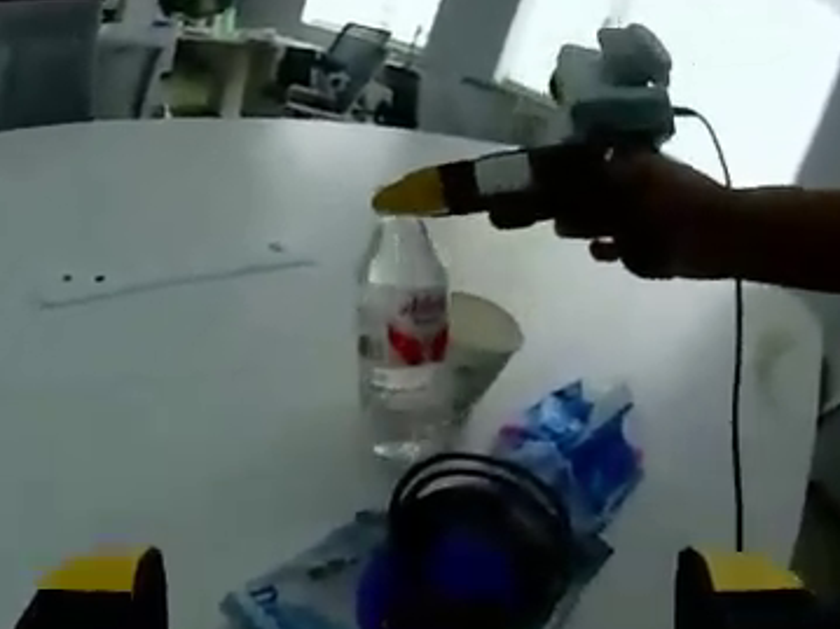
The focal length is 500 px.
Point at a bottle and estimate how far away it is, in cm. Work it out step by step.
Position in the image: (403, 277)
Edge pixels: (359, 340), (448, 340)
Apparent size = 448 - 359 = 89 px
True size ≈ 5.3 cm
Distance = focal length · true size / apparent size = 500 · 5.3 / 89 = 29.8 cm
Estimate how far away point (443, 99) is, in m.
2.607
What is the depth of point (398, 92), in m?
2.525
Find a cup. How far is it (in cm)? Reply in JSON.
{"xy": [485, 335], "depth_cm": 36.9}
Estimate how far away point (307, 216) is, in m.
0.583
